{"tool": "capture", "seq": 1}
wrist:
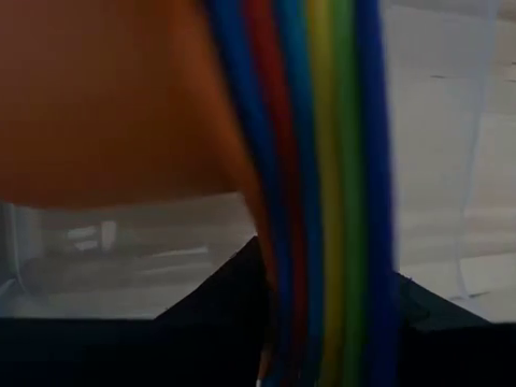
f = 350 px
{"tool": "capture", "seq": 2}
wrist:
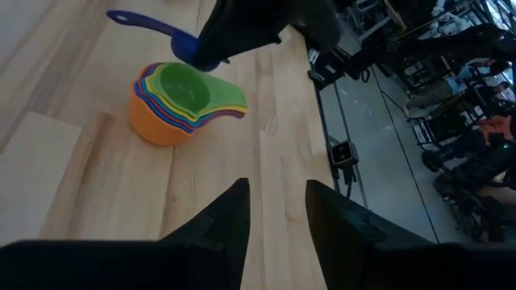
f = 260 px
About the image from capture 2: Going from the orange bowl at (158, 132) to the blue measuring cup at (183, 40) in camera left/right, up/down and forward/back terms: 36 millimetres right, 81 millimetres up and 36 millimetres back.
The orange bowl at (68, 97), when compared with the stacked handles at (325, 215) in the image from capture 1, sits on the left.
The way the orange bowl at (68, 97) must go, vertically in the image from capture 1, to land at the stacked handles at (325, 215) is down.
